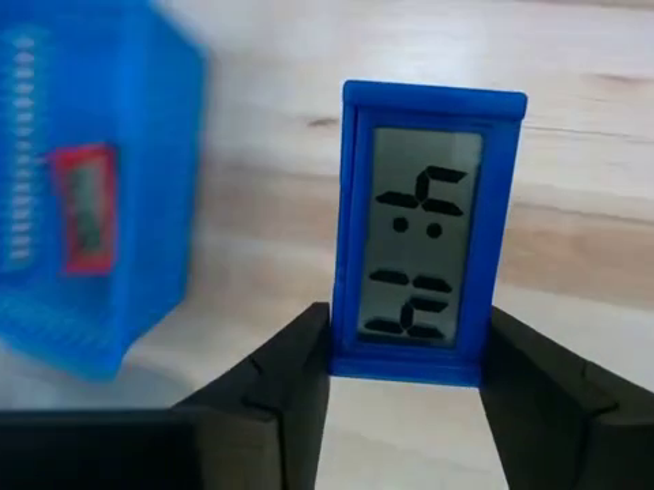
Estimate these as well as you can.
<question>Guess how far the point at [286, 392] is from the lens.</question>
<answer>Depth: 6.4 cm.</answer>
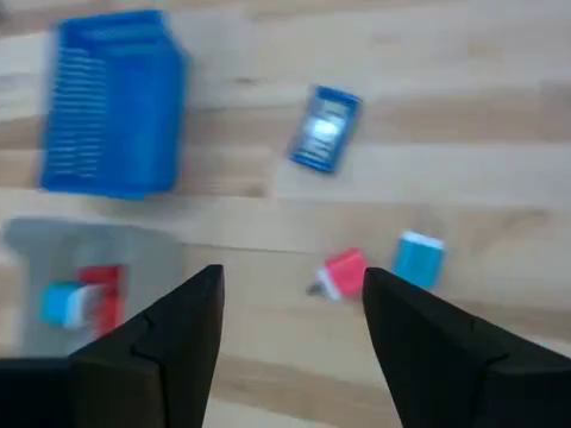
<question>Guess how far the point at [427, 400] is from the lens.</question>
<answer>Depth: 7.5 cm.</answer>
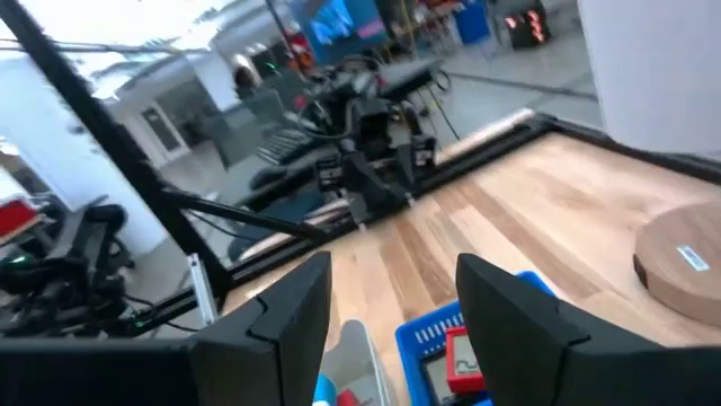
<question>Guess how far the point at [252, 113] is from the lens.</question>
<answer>Depth: 202.2 cm.</answer>
